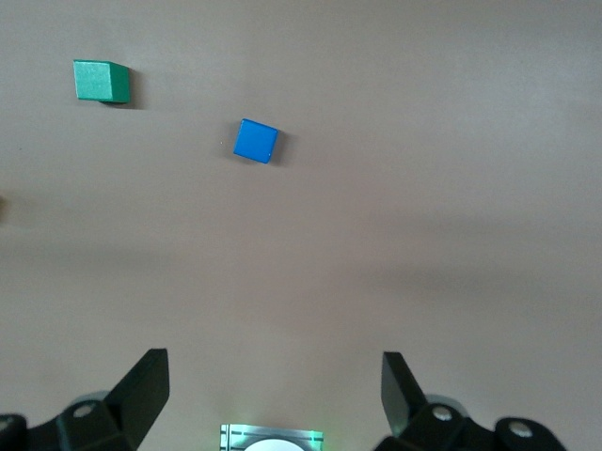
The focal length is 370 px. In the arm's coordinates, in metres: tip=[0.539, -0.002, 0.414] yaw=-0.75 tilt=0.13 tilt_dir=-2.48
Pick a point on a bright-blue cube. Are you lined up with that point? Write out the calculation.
Bright-blue cube: pixel (256, 141)
Where the gripper would land: (299, 200)
Gap right in the image ≈ -0.056 m
Gap up in the image ≈ 0.091 m
Image right, in the arm's axes = (cos(yaw), sin(yaw)) = (cos(-0.75), sin(-0.75)) = (0.732, -0.682)
Image up, in the arm's axes = (-sin(yaw), cos(yaw)) = (0.682, 0.732)
Move = gap right × image right + gap up × image up = -0.056 × (0.732, -0.682) + 0.091 × (0.682, 0.732) = (0.021, 0.105) m
New position = tip + move = (0.539, -0.002) + (0.021, 0.105) = (0.560, 0.103) m
Length of the move = √(0.021² + 0.105²) = 0.107 m
Lined up (within 0.02 m)? 0.107 ≥ 0.02, so no
